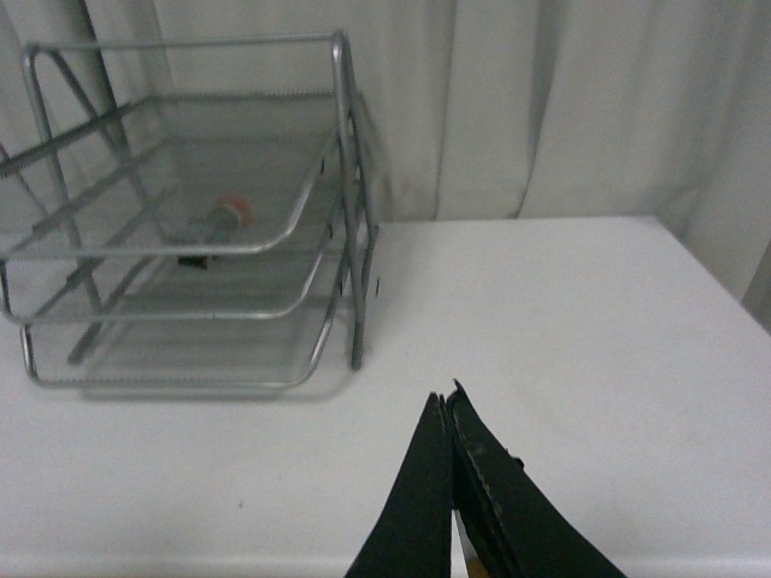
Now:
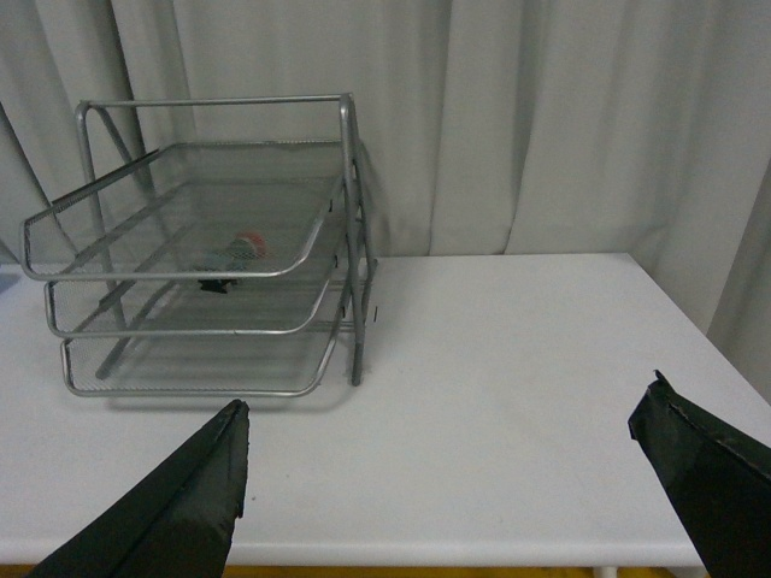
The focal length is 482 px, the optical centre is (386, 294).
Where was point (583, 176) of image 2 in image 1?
[609, 129]
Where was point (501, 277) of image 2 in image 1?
[516, 244]
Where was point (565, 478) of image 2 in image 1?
[595, 480]
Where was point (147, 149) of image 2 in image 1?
[117, 103]
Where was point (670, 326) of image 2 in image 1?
[706, 300]
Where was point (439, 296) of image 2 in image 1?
[447, 267]
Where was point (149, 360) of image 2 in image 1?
[127, 342]
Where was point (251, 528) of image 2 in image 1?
[237, 540]
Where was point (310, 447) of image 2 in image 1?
[305, 443]
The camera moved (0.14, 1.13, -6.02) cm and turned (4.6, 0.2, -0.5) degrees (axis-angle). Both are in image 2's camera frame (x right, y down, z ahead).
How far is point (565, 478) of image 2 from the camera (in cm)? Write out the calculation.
Same point in image 1: (595, 480)
Lens distortion: small
Without the rotation = (595, 480) rotated by (-4.6, -0.2, 0.5) degrees = (599, 528)
Parallax in y = 528 - 478 = 50 px
Pixels from centre = 528 - 294 = 234 px
Depth = (focal length · move down - pixels from centre · move ahead) / parallax = (482 · 1.13 - 234 · (-6.02)) / 50 = (544.66 - (-1408.68)) / 50 = 1953.34 / 50 = 39.1 cm
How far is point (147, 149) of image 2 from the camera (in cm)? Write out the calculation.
Same point in image 1: (117, 103)
Lens distortion: small
Without the rotation = (117, 103) rotated by (-4.6, -0.2, 0.5) degrees = (124, 144)
Parallax in x = 124 - 147 = -23 px
Pixels from centre = 124 - 386 = -262 px
Depth = (focal length · move right - pixels from centre · move ahead) / parallax = (482 · 0.14 - (-262) · (-6.02)) / (-23) = (67.48 - 1577.24) / (-23) = -1509.76 / (-23) = 65.6 cm
